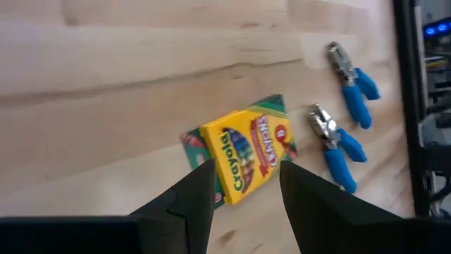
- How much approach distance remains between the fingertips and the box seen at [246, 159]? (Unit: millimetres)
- 83 millimetres
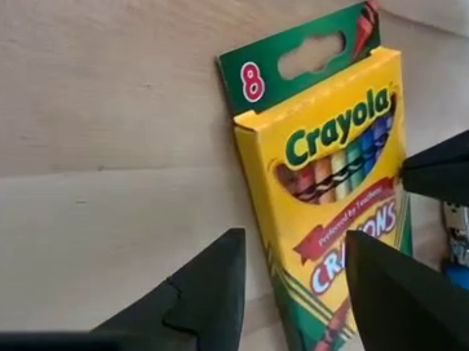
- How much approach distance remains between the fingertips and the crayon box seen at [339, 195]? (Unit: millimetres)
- 30 millimetres
